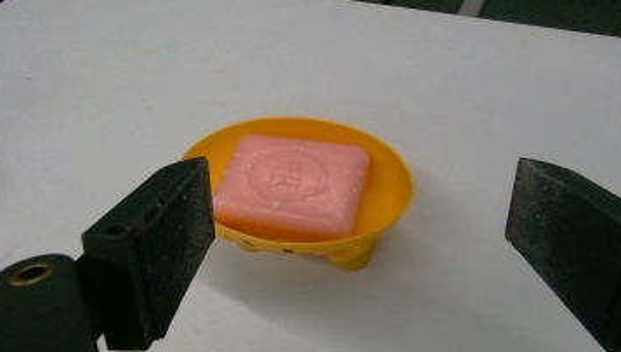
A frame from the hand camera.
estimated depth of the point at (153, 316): 7 cm
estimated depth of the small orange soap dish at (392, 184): 19 cm
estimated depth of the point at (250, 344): 21 cm
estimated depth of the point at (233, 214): 19 cm
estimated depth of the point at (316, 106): 29 cm
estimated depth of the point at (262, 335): 21 cm
